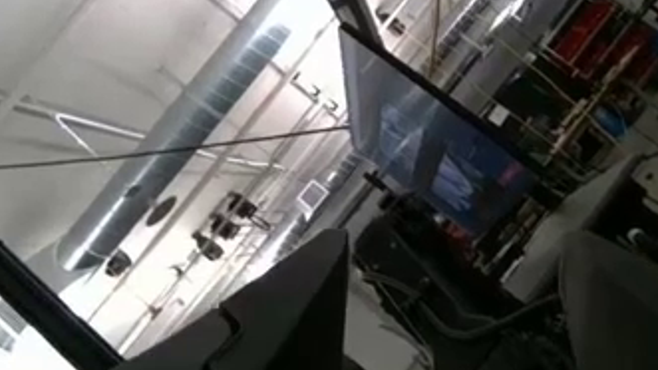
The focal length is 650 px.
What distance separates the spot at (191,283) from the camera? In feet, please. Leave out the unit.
17.1
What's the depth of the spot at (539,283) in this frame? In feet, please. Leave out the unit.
3.9
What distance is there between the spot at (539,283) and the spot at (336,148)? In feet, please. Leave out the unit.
13.5
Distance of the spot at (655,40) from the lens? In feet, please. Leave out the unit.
15.3
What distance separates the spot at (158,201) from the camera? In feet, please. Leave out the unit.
13.0
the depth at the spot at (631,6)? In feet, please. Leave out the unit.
15.6
